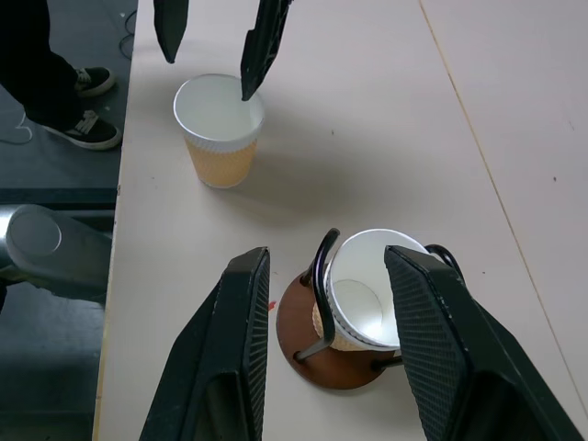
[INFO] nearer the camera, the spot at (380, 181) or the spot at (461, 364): the spot at (461, 364)
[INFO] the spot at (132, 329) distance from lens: 29.4 cm
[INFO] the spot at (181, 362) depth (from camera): 6.2 cm
